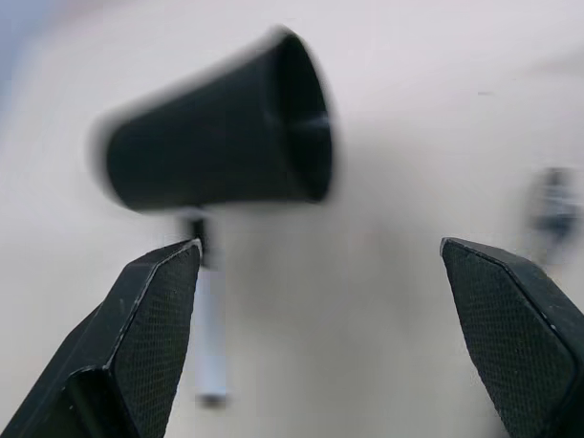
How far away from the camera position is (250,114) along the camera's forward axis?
155mm

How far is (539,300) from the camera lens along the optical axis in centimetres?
6.6

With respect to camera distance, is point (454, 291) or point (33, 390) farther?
point (454, 291)

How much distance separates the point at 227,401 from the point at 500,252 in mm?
136

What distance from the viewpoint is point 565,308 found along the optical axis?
64 mm

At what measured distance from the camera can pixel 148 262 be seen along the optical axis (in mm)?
77

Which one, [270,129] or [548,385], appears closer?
[548,385]

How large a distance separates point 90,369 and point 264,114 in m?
0.117

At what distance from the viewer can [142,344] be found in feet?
0.212

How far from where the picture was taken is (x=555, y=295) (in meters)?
0.067

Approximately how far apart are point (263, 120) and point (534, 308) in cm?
11.6

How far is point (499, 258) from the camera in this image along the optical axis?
0.079 metres

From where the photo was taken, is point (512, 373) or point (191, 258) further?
point (191, 258)

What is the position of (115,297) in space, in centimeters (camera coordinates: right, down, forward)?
(-3.2, 1.4, 6.6)

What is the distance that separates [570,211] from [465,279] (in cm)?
10.4

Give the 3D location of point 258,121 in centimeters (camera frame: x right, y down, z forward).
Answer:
(-1.4, -3.9, 15.3)

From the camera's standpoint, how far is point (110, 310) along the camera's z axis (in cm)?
6.4
